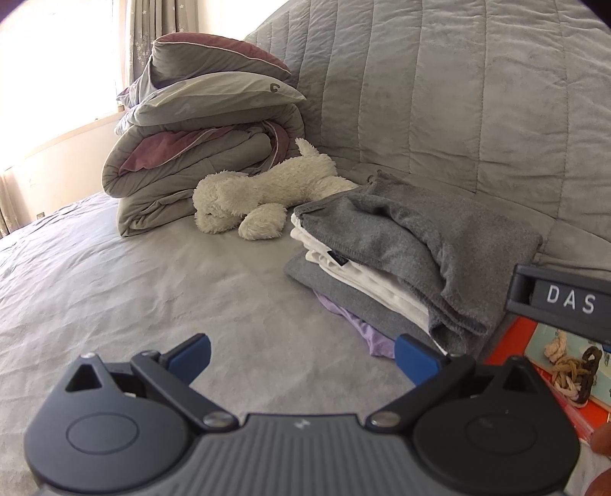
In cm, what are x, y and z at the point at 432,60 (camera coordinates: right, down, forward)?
(22.9, -36.3, 36.0)

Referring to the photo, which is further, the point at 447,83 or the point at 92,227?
the point at 92,227

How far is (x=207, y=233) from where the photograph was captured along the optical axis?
1.713 ft

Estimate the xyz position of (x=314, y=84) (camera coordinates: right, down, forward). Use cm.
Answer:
(3.6, -49.5, 65.0)

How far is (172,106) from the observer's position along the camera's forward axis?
0.446 meters

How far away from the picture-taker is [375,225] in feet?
0.838

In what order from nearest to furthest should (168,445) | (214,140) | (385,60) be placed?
1. (168,445)
2. (385,60)
3. (214,140)

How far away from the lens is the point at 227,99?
1.677 ft

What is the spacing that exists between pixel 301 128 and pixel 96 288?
0.640 metres

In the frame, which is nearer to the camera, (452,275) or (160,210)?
(452,275)

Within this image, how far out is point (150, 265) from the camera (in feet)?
1.450

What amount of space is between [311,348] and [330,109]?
1.917 ft

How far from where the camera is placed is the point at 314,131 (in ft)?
2.270

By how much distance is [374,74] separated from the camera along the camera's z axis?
0.478m

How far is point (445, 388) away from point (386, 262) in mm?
165

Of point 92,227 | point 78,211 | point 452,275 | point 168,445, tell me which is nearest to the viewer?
point 168,445

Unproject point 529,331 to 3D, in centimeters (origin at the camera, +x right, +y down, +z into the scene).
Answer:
(24.0, 6.6, 22.4)

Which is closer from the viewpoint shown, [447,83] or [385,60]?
[447,83]

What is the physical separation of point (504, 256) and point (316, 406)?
0.213 meters

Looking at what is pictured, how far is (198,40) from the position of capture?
0.482 m

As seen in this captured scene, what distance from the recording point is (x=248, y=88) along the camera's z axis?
52.8cm

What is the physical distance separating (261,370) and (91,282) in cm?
39.1

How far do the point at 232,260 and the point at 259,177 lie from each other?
18.8cm
